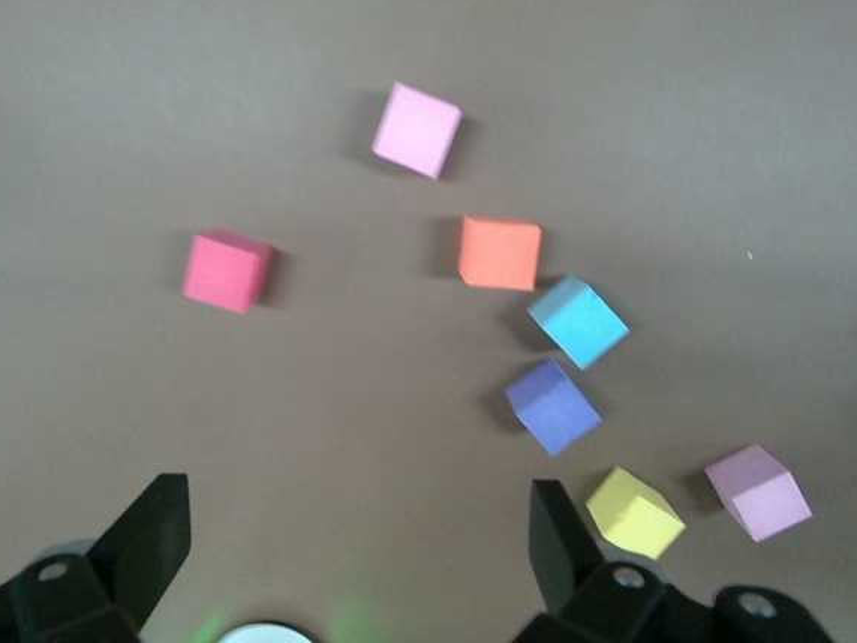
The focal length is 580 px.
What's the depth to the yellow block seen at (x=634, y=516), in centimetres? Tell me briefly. Looks like 59.3 centimeters.
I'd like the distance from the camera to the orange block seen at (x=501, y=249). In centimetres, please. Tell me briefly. 53.1 centimeters, roughly.
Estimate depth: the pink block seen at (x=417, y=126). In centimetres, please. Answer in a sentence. I'd say 50.8 centimeters.
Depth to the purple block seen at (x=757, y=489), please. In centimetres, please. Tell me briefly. Estimated at 58.2 centimeters.
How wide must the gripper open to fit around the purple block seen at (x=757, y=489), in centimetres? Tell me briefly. Close to 7.0 centimeters.
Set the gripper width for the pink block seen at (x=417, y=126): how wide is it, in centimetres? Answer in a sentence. I'd say 6.3 centimeters.
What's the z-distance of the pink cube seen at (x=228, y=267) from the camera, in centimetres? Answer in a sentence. The camera is 53.6 centimeters from the pink cube seen at (x=228, y=267).
